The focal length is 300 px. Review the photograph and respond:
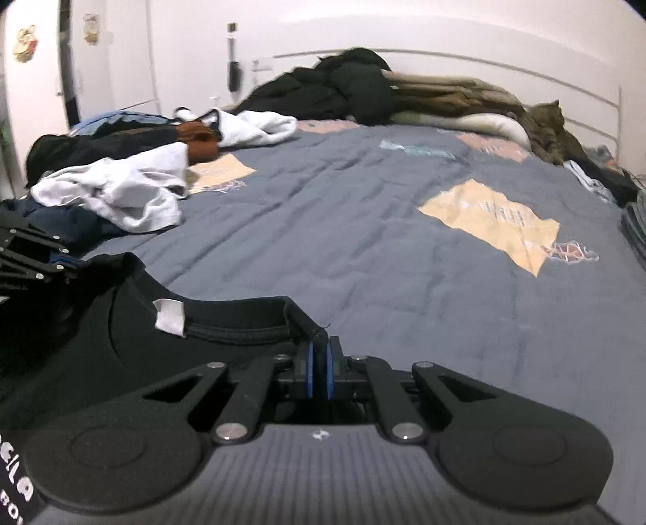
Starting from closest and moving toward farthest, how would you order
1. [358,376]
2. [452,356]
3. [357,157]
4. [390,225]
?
[358,376], [452,356], [390,225], [357,157]

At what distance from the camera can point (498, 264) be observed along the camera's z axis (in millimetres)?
275

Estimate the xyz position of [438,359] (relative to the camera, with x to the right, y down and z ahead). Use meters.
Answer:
(0.081, 0.060, 0.188)

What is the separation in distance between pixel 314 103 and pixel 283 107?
0.106 metres

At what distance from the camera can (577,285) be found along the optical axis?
9.24 inches

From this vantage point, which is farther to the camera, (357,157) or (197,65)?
(197,65)

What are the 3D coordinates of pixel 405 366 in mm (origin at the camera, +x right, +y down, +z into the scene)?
(57, 62, 186)

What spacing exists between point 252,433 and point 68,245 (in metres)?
0.386

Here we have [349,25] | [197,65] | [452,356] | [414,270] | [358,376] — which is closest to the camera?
[358,376]

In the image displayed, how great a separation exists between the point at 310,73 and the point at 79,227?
0.978 meters

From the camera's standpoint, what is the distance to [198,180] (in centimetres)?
49.4

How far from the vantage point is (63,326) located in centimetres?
16.7

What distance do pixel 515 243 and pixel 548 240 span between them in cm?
6.5

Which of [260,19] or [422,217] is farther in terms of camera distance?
[260,19]

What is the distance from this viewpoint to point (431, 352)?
0.194 metres

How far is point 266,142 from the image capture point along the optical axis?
0.643m

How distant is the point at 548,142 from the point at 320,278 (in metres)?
0.994

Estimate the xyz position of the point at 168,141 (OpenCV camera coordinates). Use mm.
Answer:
(-305, -263, 509)

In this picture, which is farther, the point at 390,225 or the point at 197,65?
the point at 197,65

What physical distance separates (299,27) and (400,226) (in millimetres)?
1387

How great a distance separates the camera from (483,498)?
0.114 ft

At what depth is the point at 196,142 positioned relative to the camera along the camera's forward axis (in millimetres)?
572

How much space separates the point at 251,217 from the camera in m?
0.361
